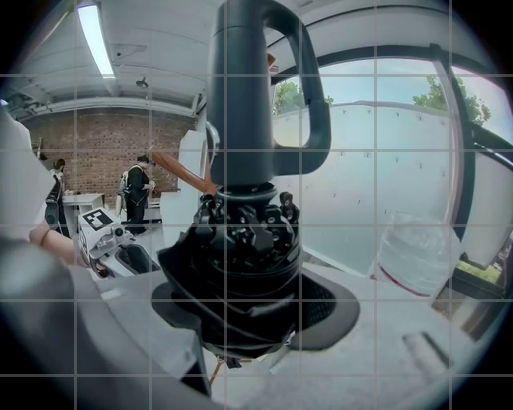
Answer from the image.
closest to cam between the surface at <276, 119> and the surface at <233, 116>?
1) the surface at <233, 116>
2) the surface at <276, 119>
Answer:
1
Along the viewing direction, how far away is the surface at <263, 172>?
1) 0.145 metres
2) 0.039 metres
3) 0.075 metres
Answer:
3
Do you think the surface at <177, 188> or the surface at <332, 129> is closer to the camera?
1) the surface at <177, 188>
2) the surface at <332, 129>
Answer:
2
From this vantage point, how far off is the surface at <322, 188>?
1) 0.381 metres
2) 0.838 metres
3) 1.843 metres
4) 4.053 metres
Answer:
2
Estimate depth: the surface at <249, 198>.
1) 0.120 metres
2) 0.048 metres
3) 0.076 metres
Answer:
3
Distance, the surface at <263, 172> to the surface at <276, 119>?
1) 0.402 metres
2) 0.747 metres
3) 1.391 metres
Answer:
3
